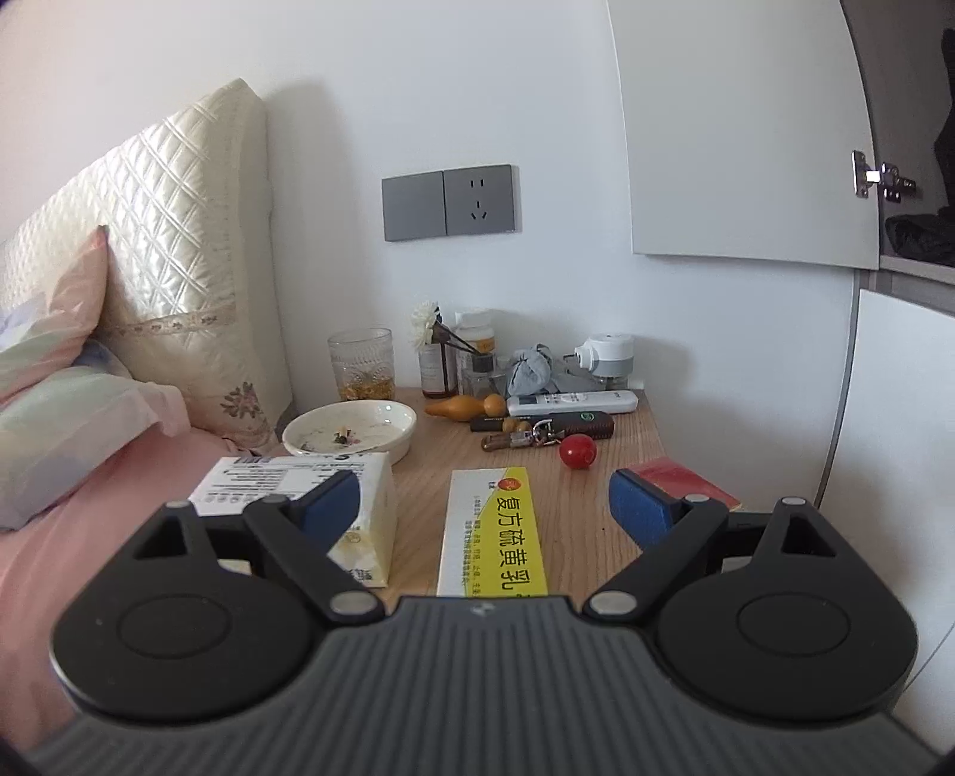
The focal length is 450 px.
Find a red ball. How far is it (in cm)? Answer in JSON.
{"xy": [578, 451], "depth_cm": 35.1}
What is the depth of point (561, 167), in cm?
47.6
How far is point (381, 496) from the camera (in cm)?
25.3
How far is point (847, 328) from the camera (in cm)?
43.9
